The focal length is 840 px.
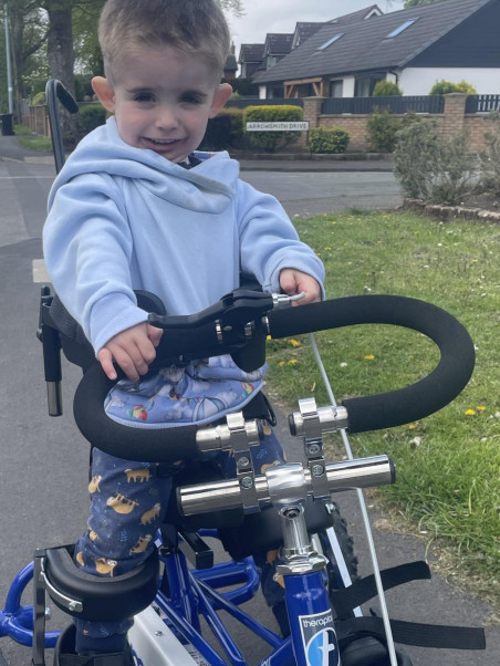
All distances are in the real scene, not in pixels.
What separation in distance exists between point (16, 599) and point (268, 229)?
142 cm

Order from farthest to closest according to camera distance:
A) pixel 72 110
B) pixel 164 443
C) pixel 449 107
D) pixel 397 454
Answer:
1. pixel 449 107
2. pixel 397 454
3. pixel 72 110
4. pixel 164 443

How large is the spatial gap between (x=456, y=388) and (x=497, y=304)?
515cm

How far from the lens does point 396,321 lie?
1.47m

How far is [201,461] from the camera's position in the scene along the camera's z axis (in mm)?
1875

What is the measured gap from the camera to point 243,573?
8.60 ft

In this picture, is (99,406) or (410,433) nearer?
(99,406)

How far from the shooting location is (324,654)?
145cm

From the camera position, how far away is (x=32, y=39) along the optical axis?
6387cm

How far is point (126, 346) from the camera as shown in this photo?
1.42 metres

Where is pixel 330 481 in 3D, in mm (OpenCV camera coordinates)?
(131, 245, 1374)

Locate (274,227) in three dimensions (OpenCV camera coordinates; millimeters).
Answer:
(57, -248, 2001)

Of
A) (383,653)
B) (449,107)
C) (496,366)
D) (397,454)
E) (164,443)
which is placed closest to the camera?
(164,443)

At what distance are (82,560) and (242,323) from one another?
87cm

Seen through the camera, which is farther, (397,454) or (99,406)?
(397,454)

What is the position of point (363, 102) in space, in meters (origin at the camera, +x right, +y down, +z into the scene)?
(4.13, -8.46, 31.71)

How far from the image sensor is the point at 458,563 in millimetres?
3211

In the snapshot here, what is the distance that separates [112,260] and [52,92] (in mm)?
856

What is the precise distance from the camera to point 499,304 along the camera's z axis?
6276mm

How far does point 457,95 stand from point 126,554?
2683 centimetres

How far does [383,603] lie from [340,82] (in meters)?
46.6

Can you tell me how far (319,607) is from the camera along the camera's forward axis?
146 cm

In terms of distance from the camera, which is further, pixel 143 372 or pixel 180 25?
pixel 180 25
